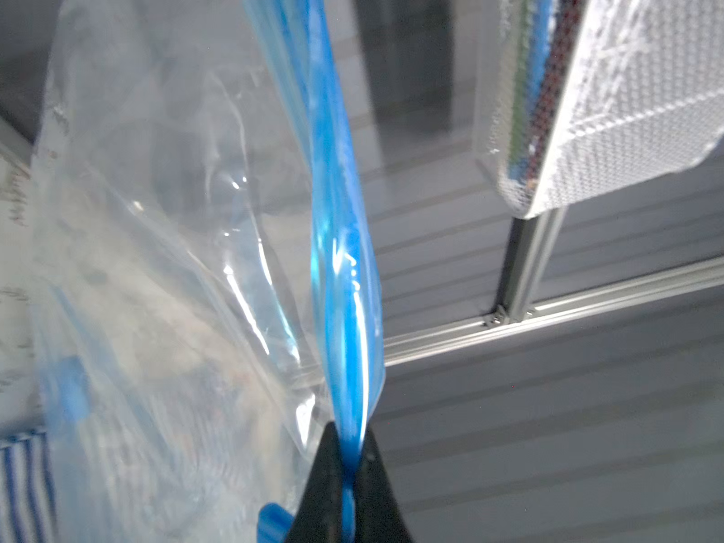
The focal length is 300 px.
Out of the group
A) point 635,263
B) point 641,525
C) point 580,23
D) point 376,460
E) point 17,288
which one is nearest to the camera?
point 376,460

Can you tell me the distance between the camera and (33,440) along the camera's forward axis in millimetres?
192

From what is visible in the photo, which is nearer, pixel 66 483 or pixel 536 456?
pixel 66 483

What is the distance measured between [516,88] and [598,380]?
1.749 feet

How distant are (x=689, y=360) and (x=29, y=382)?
2.664ft

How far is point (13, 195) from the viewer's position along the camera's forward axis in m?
0.215

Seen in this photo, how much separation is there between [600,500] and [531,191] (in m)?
0.471

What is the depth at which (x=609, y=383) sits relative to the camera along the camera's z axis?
1.685 feet

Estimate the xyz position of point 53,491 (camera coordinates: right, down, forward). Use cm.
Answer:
(-20.6, 13.6, 19.8)

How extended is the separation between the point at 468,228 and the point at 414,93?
0.171 metres

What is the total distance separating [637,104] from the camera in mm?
167

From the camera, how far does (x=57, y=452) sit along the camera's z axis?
20.5 centimetres

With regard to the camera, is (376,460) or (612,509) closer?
(376,460)

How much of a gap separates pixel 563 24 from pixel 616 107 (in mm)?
58

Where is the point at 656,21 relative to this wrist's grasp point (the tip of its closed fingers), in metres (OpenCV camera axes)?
(0.134, -0.154, 0.043)

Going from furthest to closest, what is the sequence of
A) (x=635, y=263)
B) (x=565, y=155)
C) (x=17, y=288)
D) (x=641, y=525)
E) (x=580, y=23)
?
(x=635, y=263)
(x=641, y=525)
(x=17, y=288)
(x=565, y=155)
(x=580, y=23)

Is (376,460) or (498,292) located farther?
(498,292)

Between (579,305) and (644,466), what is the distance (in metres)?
0.223

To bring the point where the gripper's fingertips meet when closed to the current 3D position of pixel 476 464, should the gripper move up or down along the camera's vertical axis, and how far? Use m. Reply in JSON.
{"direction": "down", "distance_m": 0.237}

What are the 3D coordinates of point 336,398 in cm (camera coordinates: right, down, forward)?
(-0.6, 3.0, 7.6)

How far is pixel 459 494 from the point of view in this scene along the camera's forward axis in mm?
476

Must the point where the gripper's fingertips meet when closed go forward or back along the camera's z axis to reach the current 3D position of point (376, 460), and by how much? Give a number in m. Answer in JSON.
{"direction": "back", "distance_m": 0.018}

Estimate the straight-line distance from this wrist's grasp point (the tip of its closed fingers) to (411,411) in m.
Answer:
0.515

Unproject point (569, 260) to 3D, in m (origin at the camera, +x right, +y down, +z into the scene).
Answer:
(0.302, -0.015, 0.453)

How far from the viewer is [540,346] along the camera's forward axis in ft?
1.885

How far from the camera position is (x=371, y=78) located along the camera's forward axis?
24.1 centimetres

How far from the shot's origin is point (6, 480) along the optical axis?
17.5 cm
